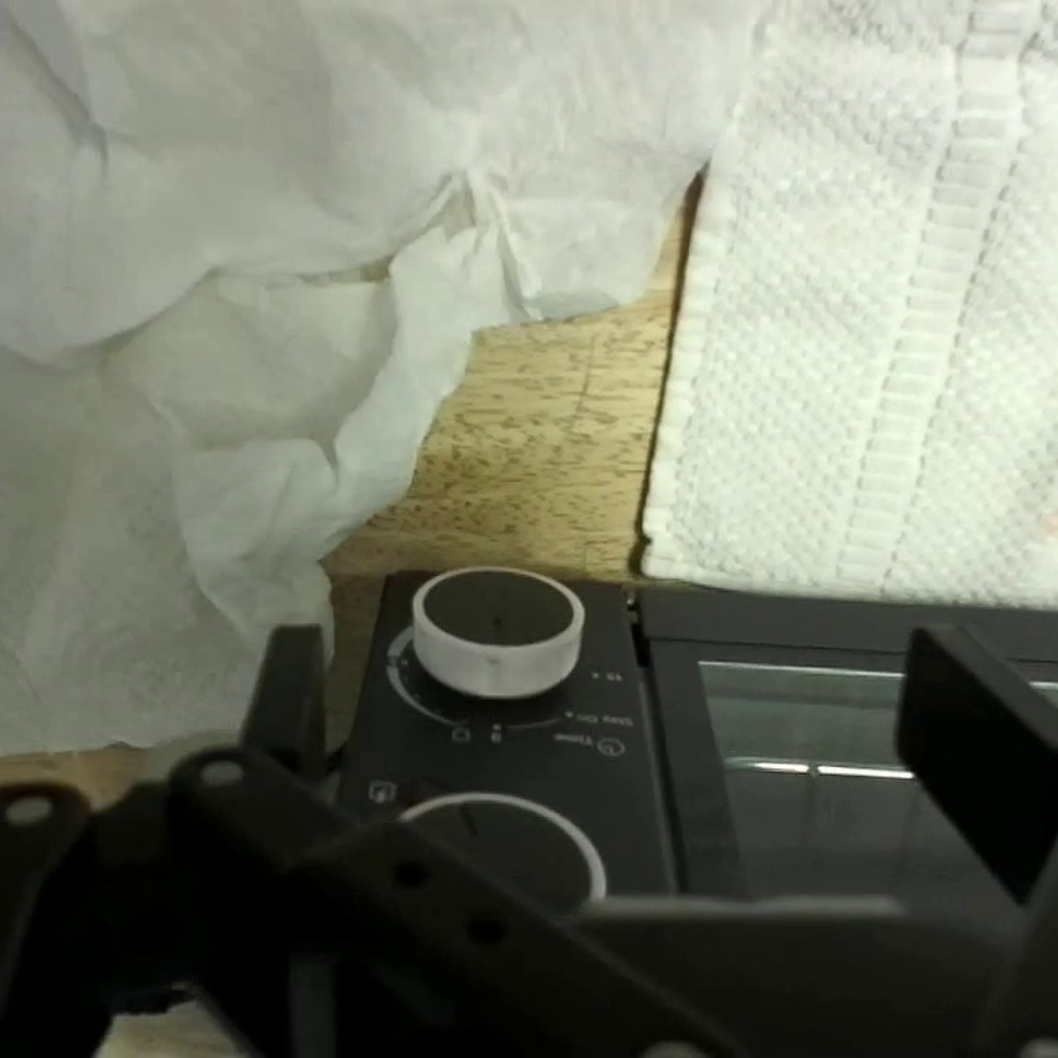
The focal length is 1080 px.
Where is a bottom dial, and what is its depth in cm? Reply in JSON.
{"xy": [498, 634], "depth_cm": 25.8}
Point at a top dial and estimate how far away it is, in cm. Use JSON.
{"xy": [517, 848], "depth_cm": 19.6}
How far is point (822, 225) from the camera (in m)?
0.294
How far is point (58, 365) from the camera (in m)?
0.298
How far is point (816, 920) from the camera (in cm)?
9.6
